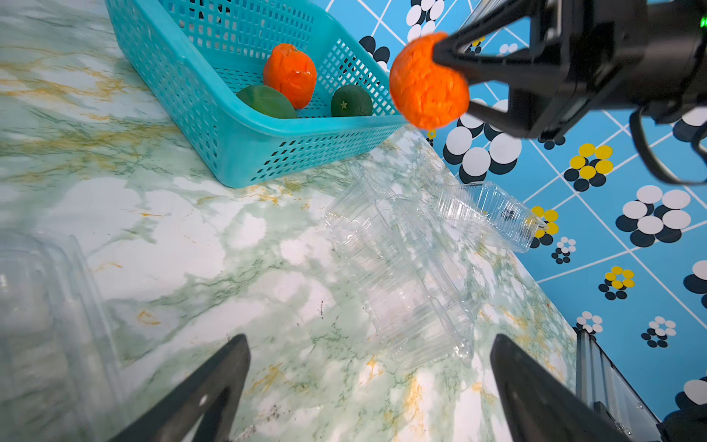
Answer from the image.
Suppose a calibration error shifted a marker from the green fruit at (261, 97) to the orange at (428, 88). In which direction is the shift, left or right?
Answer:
right
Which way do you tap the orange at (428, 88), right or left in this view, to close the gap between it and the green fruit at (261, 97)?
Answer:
left
